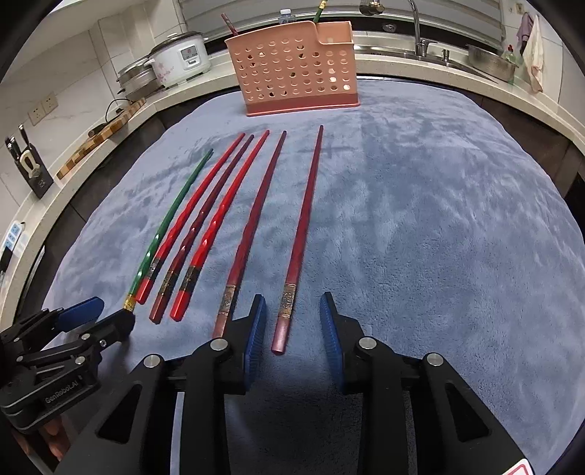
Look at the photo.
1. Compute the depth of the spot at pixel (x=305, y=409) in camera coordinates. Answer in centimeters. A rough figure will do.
It's 9 centimeters away.
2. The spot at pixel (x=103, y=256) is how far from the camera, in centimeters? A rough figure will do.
Looks like 18 centimeters.
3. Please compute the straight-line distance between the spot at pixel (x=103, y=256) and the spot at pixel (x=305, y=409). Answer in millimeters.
Straight line: 240 millimeters.
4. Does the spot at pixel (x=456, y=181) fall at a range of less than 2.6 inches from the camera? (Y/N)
N
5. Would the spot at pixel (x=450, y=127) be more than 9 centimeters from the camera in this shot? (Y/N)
Y
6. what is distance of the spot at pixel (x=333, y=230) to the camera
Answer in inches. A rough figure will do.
Somewhere near 6 inches.
